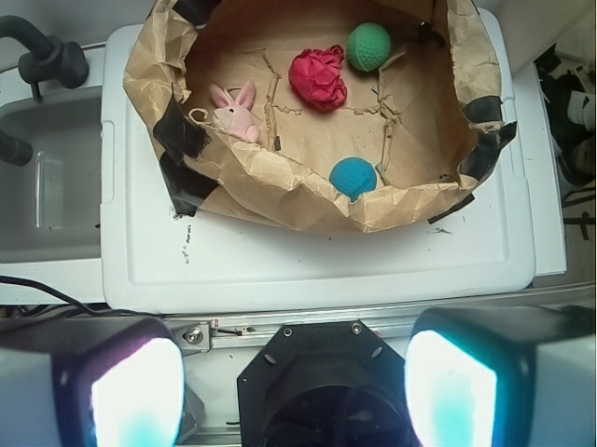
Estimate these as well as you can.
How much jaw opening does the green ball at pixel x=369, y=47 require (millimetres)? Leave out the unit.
43
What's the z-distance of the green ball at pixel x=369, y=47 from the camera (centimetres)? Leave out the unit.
27.0
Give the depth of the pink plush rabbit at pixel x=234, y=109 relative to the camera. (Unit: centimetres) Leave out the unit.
27.2
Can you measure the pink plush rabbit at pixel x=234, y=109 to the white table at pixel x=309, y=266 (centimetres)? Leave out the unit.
15.9
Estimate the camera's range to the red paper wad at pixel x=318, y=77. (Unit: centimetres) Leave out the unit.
26.1
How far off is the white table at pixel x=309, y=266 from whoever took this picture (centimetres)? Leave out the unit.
29.3
